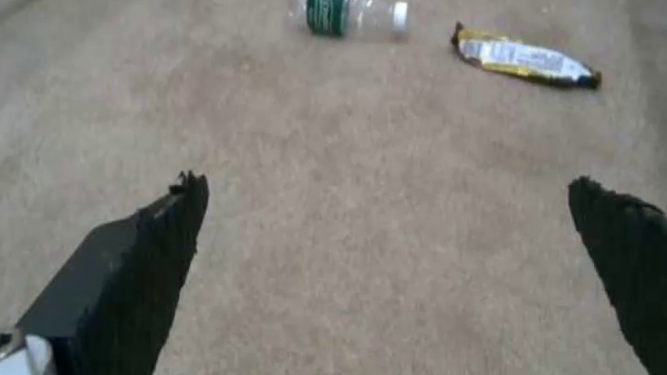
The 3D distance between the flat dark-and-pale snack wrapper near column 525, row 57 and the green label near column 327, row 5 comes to 28.2 centimeters.
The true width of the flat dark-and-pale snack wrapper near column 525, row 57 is 4.9 centimeters.
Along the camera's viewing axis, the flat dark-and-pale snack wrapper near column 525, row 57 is 60.4 centimeters out.
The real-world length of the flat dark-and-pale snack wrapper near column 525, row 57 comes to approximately 19.9 centimeters.
